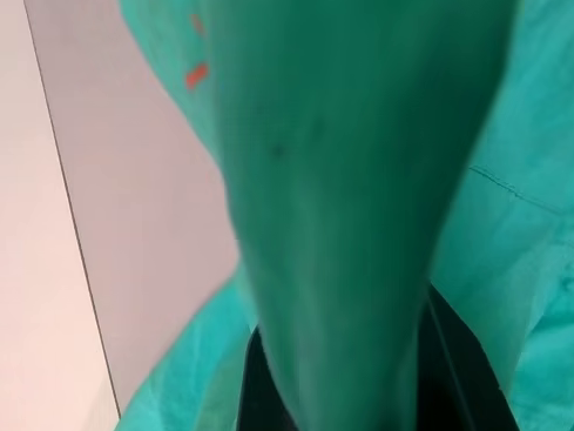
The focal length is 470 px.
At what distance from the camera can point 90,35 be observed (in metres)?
0.300

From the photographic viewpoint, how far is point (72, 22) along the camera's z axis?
0.307 metres

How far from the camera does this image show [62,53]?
30.5 cm

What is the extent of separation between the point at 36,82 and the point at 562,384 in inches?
12.99

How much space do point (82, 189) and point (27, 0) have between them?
150mm

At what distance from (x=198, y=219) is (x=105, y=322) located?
0.257 feet

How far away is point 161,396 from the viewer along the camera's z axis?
19.8cm

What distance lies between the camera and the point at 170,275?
0.252 metres

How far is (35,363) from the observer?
26.8 cm

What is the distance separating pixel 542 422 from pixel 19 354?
27.0cm

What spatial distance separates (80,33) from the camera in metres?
0.303

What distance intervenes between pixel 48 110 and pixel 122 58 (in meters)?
0.060

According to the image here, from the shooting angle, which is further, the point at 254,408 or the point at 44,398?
the point at 44,398

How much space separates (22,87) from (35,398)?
0.196m

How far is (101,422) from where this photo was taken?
0.248m

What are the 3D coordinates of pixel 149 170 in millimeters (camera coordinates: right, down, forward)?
(-78, -26, 268)

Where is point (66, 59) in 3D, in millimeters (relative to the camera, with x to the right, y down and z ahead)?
(-142, -101, 303)

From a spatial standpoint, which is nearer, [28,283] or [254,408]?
[254,408]

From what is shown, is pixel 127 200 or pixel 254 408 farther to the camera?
pixel 127 200

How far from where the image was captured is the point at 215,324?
20.2 centimetres

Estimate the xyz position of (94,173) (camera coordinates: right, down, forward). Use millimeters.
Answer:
(-114, -25, 280)
